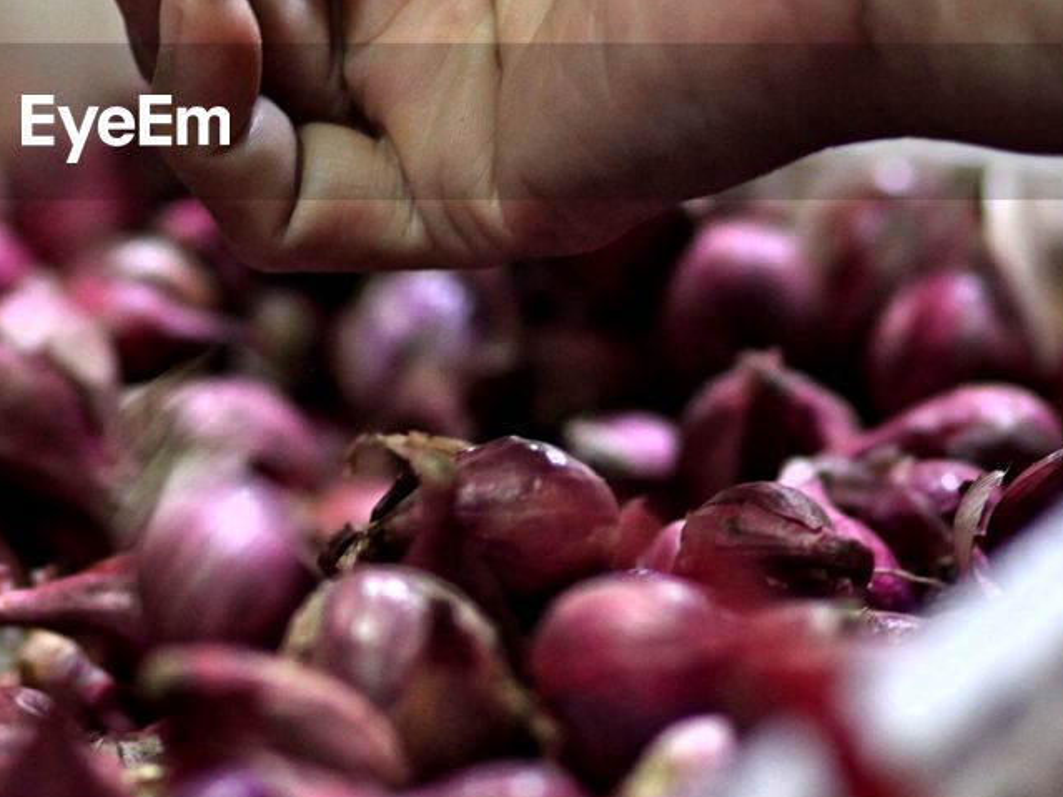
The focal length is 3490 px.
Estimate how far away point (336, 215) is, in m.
0.62
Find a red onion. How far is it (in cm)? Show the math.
Location: (266, 714)
Edge pixels: (142, 679), (405, 754)
Size in pixels = √((405 − 142)² + (754 − 679)²) = 273 px
Physical size ≈ 4.0 cm
Distance = focal length × physical size / size in pixels = 3490 × 4.0 / 273 = 51.1 cm
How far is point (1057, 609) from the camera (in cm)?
46.8
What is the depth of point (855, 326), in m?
0.74
